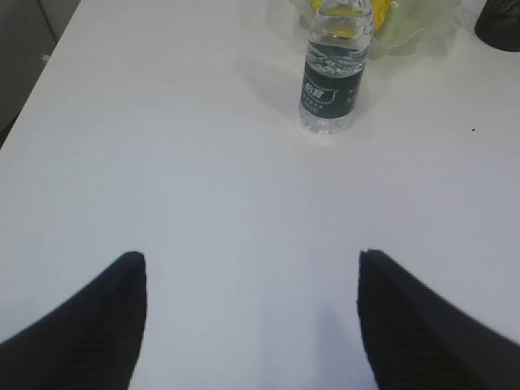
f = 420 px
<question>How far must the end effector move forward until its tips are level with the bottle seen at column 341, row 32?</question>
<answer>29.0 cm.</answer>
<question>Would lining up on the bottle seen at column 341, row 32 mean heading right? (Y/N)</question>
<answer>Y.</answer>
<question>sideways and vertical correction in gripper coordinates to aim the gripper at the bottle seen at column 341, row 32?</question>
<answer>Right 8.0 cm / up 5.1 cm.</answer>
